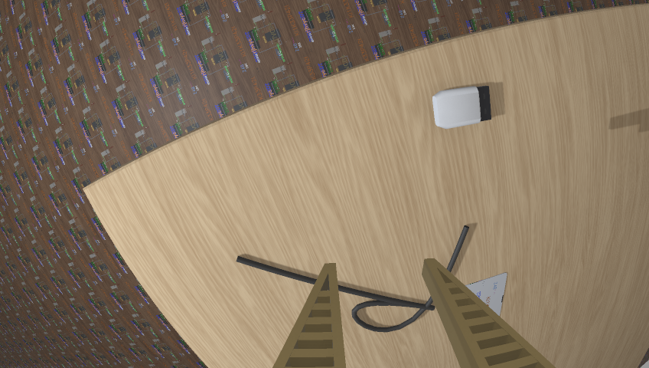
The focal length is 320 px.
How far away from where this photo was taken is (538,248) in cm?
27.9

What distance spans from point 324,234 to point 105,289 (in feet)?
4.900

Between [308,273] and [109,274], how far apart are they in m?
1.375

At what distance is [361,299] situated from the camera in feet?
0.917

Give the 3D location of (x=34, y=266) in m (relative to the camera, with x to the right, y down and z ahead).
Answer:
(-1.516, 0.431, 1.162)

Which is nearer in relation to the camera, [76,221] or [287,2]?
[287,2]

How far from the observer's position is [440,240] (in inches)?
10.36

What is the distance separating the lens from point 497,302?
0.299 metres

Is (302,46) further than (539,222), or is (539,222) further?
(302,46)

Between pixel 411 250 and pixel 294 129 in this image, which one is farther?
pixel 411 250

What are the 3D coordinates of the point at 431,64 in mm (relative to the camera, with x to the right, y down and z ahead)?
(76, -85, 211)

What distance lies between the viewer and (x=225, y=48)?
0.928 metres

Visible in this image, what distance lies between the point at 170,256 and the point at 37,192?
1.385 metres

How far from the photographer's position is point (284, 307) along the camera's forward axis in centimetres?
27.7

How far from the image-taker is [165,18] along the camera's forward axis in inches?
34.27

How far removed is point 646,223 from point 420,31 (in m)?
0.872

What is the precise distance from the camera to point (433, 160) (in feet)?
0.777

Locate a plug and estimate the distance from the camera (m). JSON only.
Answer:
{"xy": [461, 106], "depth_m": 0.213}
